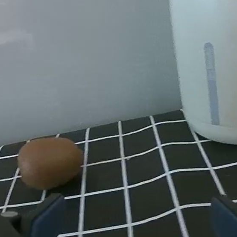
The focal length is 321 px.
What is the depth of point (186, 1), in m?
0.261
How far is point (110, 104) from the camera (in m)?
0.401
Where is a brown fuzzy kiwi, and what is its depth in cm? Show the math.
Location: (50, 163)
Endpoints: (17, 164), (82, 164)
Span in the image = 82 - 17 = 65 px
Physical span: about 6.0 cm
Depth = focal length * physical span / span in the image = 321 * 6.0 / 65 = 29.6 cm
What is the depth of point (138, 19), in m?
0.360
